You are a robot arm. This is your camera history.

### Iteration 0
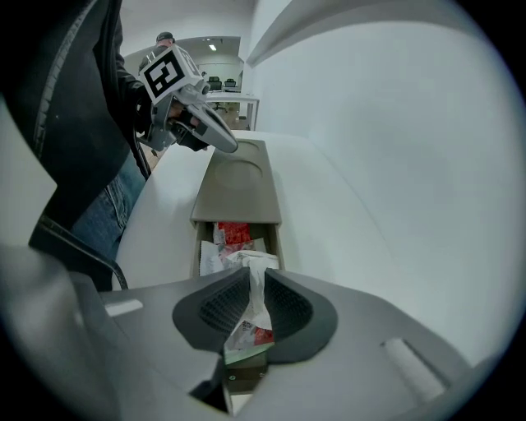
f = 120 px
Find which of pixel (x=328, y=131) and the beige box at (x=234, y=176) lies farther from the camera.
pixel (x=328, y=131)
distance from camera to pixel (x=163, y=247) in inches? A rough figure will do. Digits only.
7
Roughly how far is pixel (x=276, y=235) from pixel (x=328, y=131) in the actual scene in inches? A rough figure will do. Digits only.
20

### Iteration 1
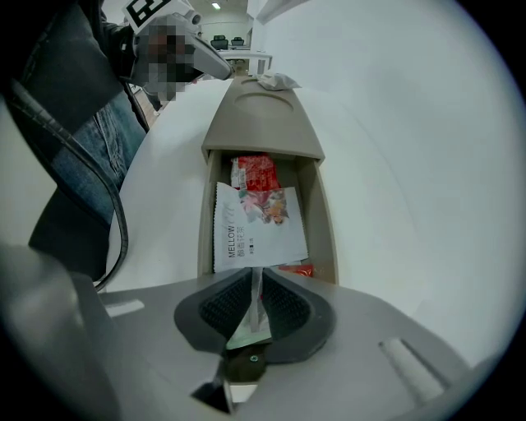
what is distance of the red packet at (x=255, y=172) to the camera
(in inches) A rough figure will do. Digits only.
6
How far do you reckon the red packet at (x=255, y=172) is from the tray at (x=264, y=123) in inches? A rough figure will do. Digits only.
2
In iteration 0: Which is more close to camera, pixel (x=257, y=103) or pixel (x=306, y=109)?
pixel (x=306, y=109)
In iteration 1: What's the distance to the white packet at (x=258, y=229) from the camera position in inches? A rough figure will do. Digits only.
5
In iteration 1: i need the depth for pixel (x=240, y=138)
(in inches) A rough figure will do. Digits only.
4
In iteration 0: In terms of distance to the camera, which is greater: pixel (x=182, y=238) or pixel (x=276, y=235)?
pixel (x=182, y=238)
